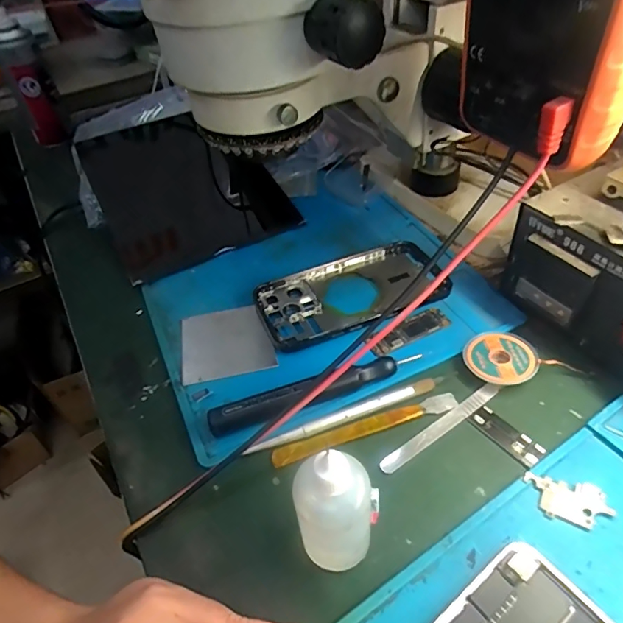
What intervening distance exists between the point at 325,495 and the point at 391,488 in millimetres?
83

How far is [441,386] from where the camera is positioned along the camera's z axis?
30.6 cm

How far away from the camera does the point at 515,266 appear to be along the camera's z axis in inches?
12.79

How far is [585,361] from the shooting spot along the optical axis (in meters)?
0.314

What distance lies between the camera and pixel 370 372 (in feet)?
0.990

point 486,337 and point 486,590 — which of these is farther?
point 486,337

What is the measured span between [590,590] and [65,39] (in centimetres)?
101.2

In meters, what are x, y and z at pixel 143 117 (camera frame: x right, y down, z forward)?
(-0.190, -0.219, 0.529)

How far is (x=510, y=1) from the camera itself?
0.214m

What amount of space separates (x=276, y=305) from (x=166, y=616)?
0.702ft

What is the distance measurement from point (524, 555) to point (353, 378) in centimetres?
12.9

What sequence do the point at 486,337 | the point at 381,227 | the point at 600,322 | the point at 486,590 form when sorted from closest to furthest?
the point at 486,590, the point at 600,322, the point at 486,337, the point at 381,227

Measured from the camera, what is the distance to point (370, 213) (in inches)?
17.56

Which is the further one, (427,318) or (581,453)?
(427,318)

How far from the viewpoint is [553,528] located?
0.238 metres

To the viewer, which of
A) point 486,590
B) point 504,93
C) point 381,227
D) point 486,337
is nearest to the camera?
point 486,590

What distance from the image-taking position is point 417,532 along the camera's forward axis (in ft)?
0.807

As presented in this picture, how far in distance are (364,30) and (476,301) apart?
0.206 m

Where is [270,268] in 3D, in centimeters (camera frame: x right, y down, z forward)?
(-3.4, -3.6, 39.5)

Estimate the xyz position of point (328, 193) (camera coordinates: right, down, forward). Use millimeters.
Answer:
(17, -118, 468)

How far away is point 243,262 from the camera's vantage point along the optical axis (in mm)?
403

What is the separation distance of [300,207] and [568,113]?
28.4 cm
